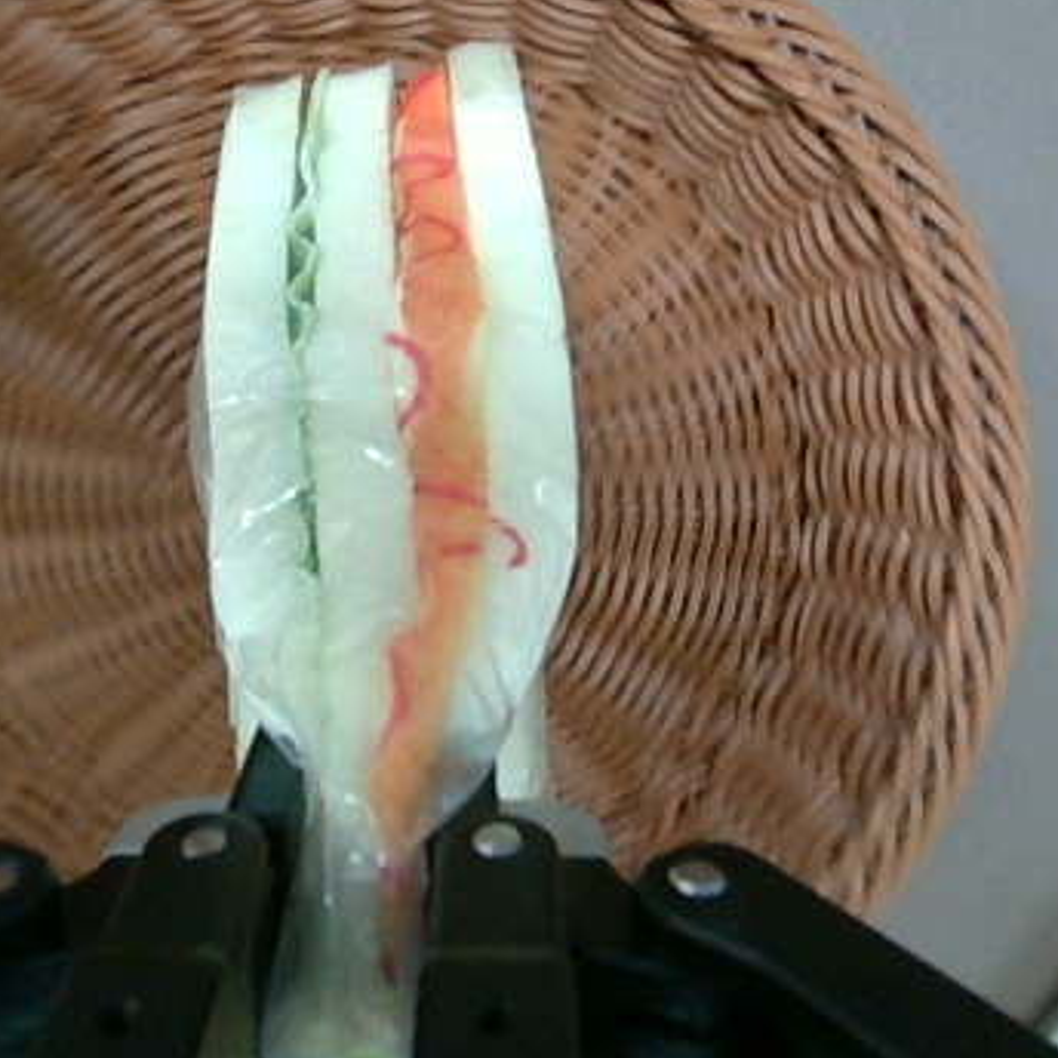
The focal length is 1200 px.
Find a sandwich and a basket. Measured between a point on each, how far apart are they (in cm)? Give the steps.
Sandwich: pixel (382, 539), depth ≈ 13.5 cm
Basket: pixel (776, 447), depth ≈ 29.1 cm
Offset across the image ≈ 8.4 cm
Depth offset = 29.1 - 13.5 = 15.6 cm
Total distance = √(offset across the image² + depth offset²) = √(8.4² + 15.6²) = 17.7 cm
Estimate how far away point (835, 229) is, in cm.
25.5
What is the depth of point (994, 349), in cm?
24.1
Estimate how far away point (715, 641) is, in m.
0.300
